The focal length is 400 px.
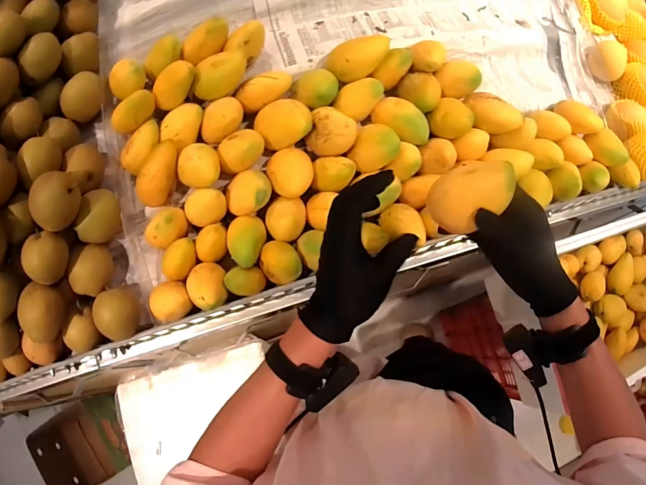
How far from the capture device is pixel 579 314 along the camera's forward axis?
1.141 feet

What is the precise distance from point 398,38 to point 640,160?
541mm

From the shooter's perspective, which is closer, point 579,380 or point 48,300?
point 579,380

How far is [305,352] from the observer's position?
390mm

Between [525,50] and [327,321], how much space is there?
683 millimetres

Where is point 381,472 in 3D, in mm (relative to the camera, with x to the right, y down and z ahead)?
(42, 183, 280)

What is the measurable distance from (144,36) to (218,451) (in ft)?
2.184

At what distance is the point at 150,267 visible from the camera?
2.149 ft

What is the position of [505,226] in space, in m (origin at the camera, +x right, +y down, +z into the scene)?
(0.183, -0.019, 0.374)

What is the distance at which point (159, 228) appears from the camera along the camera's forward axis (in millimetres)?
572

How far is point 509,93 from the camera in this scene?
26.52 inches

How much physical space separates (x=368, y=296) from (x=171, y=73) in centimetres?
44.4

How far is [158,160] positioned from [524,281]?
0.509 metres

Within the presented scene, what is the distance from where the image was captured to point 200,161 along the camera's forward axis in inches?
21.52

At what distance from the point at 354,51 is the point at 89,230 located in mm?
485

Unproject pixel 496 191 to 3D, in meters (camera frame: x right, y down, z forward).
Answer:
(0.156, -0.049, 0.340)

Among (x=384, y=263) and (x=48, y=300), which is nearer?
(x=384, y=263)

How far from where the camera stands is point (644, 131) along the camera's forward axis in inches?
24.90

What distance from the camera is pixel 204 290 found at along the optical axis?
54.2 cm

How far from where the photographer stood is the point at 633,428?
0.289m
